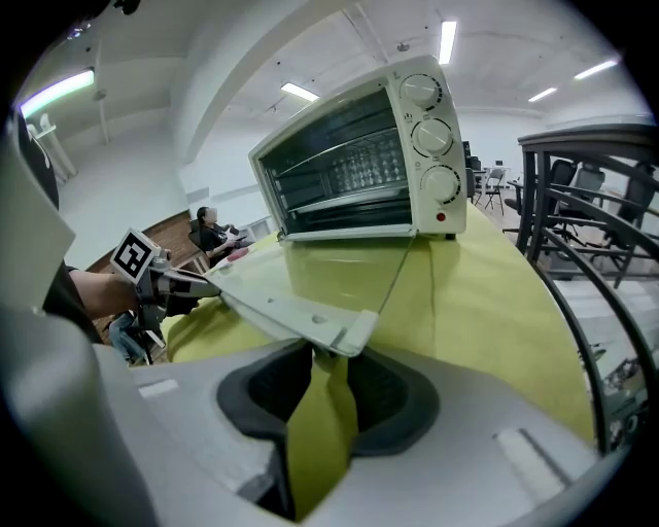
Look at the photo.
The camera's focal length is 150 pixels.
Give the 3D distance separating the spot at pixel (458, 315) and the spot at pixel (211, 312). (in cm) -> 37.2 cm
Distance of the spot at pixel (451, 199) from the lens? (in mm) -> 166 mm
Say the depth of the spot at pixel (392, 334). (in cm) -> 12.7 cm
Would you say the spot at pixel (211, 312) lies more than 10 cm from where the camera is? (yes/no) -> Yes
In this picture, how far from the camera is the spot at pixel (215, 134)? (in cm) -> 209.9 cm
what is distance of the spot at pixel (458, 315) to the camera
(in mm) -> 116 mm
